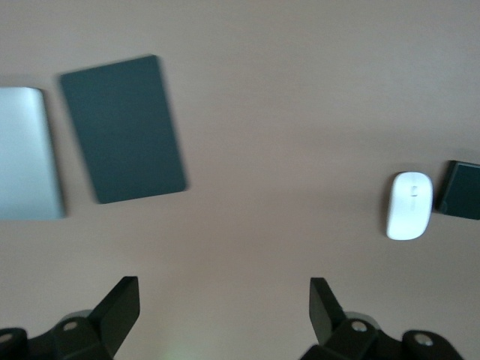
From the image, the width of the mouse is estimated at 64 mm.
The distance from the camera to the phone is 443 mm.
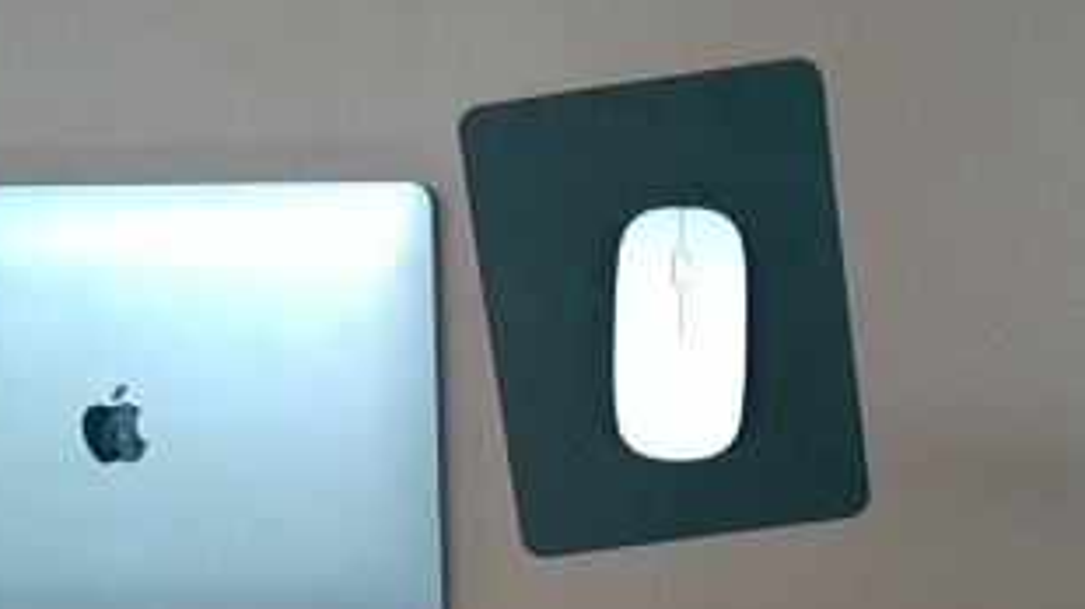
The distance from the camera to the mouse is 600 mm.
